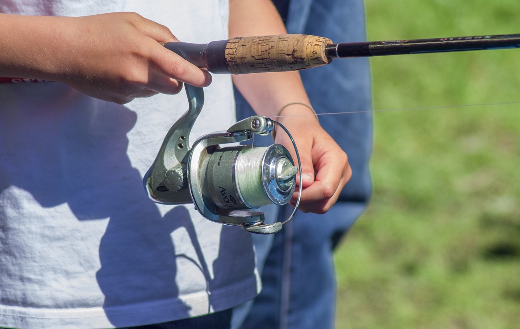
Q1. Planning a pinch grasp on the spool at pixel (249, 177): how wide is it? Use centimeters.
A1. about 4.8 cm

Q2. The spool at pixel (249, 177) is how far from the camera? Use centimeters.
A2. about 69.2 cm

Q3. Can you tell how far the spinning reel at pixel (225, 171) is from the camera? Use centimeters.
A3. about 70.1 cm

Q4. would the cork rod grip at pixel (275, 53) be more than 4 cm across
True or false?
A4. false

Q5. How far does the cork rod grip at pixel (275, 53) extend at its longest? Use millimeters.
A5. about 80 mm

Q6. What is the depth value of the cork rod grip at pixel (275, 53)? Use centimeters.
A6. about 68.3 cm

